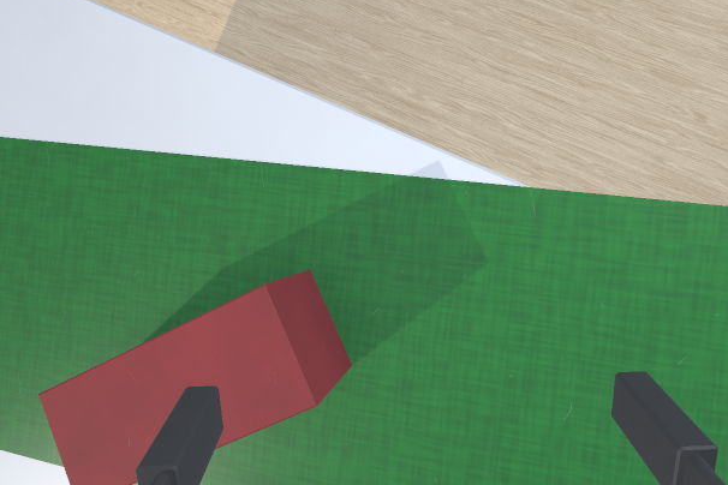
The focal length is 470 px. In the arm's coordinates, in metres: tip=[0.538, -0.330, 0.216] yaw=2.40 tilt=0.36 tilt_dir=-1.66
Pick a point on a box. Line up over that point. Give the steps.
Box: pixel (225, 347)
Spot straight below the gripper: (450, 307)
Gap right in the image ~ -0.102 m
Gap up in the image ~ -0.009 m
Image right, in the arm's axes = (cos(yaw), sin(yaw)) = (cos(2.40), sin(2.40)) = (-0.737, 0.675)
Image up, in the arm's axes = (-sin(yaw), cos(yaw)) = (-0.675, -0.737)
Move = gap right * image right + gap up * image up = -0.102 * (-0.737, 0.675) + (-0.009) * (-0.675, -0.737) = (0.081, -0.062) m
New position = tip + move = (0.538, -0.330) + (0.081, -0.062) = (0.619, -0.392) m
Distance to move = sqrt(0.081**2 + (-0.062)**2) = 0.102 m
Lined up to begin with (within 0.02 m)? 0.102 >= 0.02, so no
